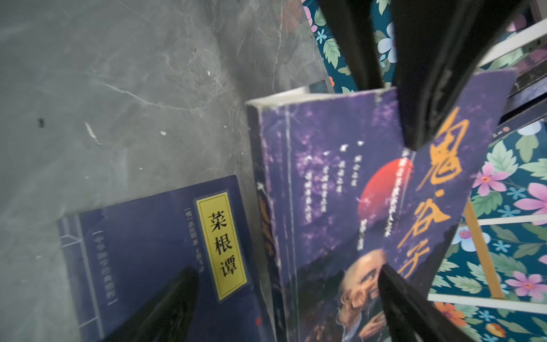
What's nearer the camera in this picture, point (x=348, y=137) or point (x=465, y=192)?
point (x=348, y=137)
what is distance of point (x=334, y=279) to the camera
10.7 cm
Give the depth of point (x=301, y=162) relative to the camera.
6.9 cm
